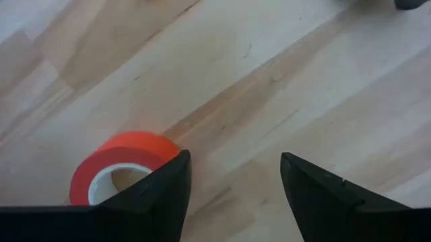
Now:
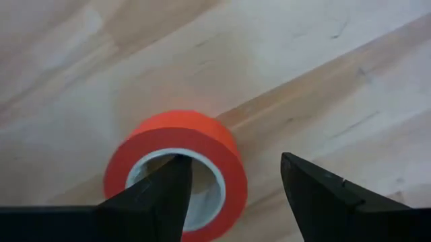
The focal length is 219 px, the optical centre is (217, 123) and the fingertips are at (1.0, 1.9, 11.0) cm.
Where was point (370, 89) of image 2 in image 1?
[285, 93]
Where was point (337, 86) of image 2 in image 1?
[256, 95]
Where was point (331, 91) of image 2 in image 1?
[253, 99]
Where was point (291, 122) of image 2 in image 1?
[225, 129]
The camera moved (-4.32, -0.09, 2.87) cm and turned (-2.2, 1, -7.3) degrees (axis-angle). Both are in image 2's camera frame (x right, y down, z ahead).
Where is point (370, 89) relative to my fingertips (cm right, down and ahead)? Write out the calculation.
Same point in image 1: (285, 93)
Lens distortion: small
Corrected for the turn = (285, 93) rotated by (2.2, -1, 7.3) degrees = (285, 93)
Shift in x = 285 - 370 = -85 px
Pixels from centre = 285 - 217 = 68 px
Depth = (focal length * move right - pixels from centre * move ahead) / shift = (219 * (-4.32) - 68 * 2.87) / (-85) = (-946.08 - 195.16) / (-85) = -1141.24 / (-85) = 13.4 cm
Right of the camera = (x - centre x) * depth / focal length = (370 - 217) * 13.4 / 219 = 9.4 cm
Down from the camera = (y - centre y) * depth / focal length = (89 - 123) * 13.4 / 219 = -2.1 cm
Offset = (right, down, depth) - fingertips = (9.4, -2.1, 13.4) - (1.0, 1.9, 11.0) = (8.4, -4.0, 2.4) cm
Is that point where the fingertips would close? no
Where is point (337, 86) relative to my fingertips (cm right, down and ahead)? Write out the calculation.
Same point in image 1: (256, 95)
Lens distortion: small
Corrected for the turn = (256, 95) rotated by (2.2, -1, 7.3) degrees = (256, 91)
Shift in x = 256 - 337 = -81 px
Pixels from centre = 256 - 217 = 39 px
Depth = (focal length * move right - pixels from centre * move ahead) / shift = (219 * (-4.32) - 39 * 2.87) / (-81) = (-946.08 - 111.93) / (-81) = -1058.01 / (-81) = 13.1 cm
Right of the camera = (x - centre x) * depth / focal length = (337 - 217) * 13.1 / 219 = 7.2 cm
Down from the camera = (y - centre y) * depth / focal length = (86 - 123) * 13.1 / 219 = -2.2 cm
Offset = (right, down, depth) - fingertips = (7.2, -2.2, 13.1) - (1.0, 1.9, 11.0) = (6.2, -4.1, 2.1) cm
Is that point where the fingertips would close? no
